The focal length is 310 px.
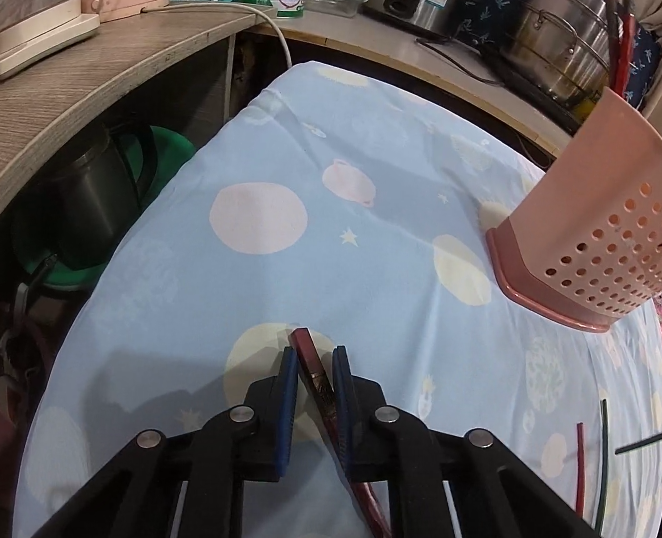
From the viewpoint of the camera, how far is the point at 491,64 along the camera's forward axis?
0.554 m

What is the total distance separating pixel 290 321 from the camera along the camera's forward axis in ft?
0.422

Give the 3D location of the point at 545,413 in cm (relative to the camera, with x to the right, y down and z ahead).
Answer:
(13.3, 8.7, 13.9)

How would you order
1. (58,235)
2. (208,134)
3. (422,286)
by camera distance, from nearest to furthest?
(422,286)
(58,235)
(208,134)

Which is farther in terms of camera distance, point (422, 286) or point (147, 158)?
point (147, 158)

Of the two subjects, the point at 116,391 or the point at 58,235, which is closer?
the point at 116,391

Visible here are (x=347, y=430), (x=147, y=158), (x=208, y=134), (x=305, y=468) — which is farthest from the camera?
(x=208, y=134)

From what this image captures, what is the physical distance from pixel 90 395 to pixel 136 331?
0.035m

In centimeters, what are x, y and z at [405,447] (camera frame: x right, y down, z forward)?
(1.9, 4.3, 6.5)

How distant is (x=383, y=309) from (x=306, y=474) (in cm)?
8.2

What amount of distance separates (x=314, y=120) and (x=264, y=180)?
85mm

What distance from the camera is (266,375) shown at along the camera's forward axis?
0.114 metres

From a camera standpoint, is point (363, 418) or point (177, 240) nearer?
point (363, 418)

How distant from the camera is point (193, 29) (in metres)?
0.213

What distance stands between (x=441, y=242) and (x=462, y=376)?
8.2cm

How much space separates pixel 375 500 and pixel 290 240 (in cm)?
12.4

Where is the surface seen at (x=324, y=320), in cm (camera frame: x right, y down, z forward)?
(-0.3, 2.2, 13.3)

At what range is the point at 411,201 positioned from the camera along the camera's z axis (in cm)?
19.3

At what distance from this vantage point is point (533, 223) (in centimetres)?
16.3

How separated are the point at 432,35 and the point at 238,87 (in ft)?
1.517

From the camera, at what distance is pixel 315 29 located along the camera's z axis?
36.1cm

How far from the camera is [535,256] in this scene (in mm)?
158

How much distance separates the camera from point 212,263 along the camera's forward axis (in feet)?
0.433
